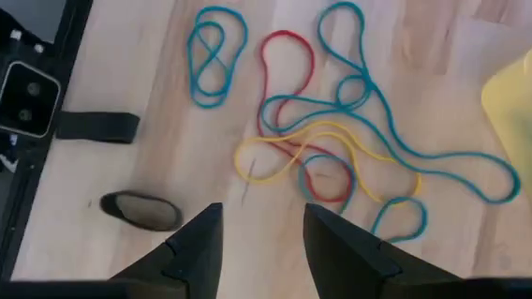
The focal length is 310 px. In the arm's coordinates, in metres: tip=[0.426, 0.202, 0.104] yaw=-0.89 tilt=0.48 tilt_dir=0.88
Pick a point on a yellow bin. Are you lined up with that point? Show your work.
Yellow bin: pixel (510, 97)
Going straight down, the gripper lands at: (270, 210)
Error right in the image ≈ 0.152 m
Error up in the image ≈ 0.073 m
Image right, in the arm's axes = (cos(yaw), sin(yaw)) = (cos(-0.89), sin(-0.89)) = (0.629, -0.777)
Image up, in the arm's axes = (-sin(yaw), cos(yaw)) = (0.777, 0.629)
Move = error right × image right + error up × image up = 0.152 × (0.629, -0.777) + 0.073 × (0.777, 0.629) = (0.152, -0.072) m
Target = tip + move = (0.426, 0.202) + (0.152, -0.072) = (0.578, 0.130) m
Length of the move = √(0.152² + (-0.072)²) = 0.168 m
Lined up (within 0.02 m)? 0.168 ≥ 0.02, so no
